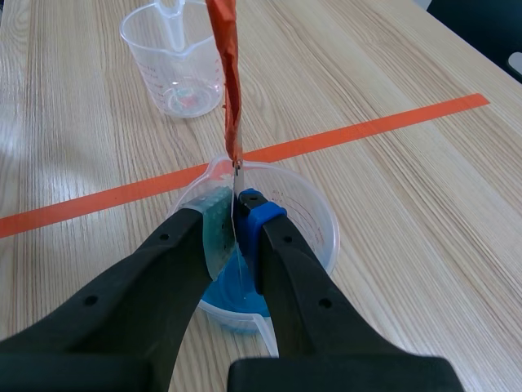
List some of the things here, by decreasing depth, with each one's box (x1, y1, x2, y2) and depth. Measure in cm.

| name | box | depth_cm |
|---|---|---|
| clear plastic measuring cup | [120, 0, 223, 118] | 30.9 |
| clear plastic measuring cup | [168, 155, 339, 355] | 28.1 |

